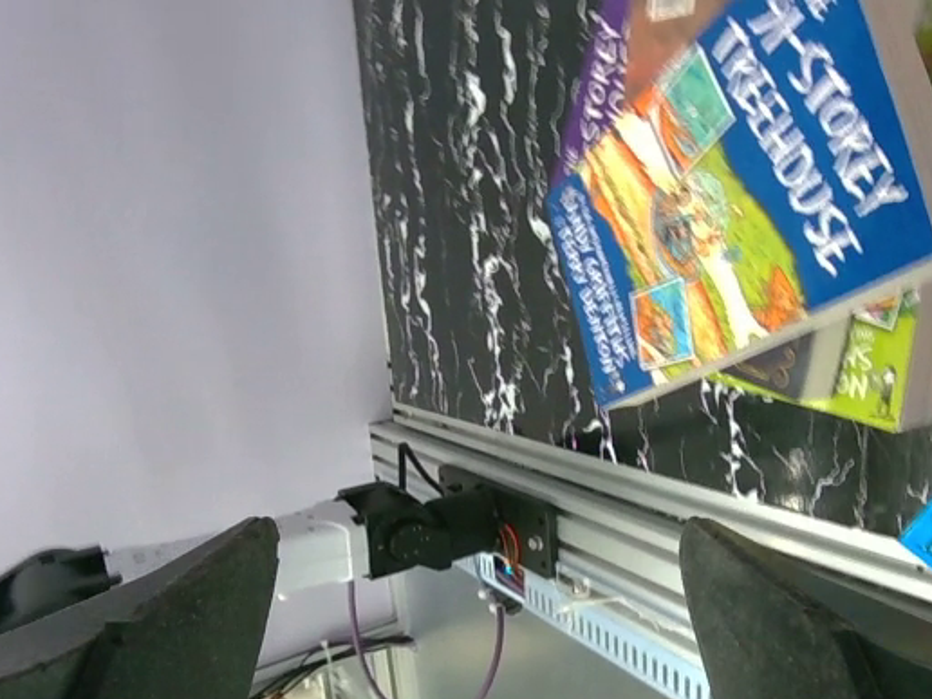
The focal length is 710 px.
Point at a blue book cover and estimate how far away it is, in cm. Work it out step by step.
Position in the image: (750, 185)
Edge pixels: (686, 49), (774, 343)
Size in pixels = sqrt((774 - 686)^2 + (343 - 49)^2) = 307 px
Real size: about 13.2 cm
Distance = focal length * real size / size in pixels = 710 * 13.2 / 307 = 30.5 cm
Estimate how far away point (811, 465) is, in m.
0.389
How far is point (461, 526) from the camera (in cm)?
65.4
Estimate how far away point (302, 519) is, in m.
0.595
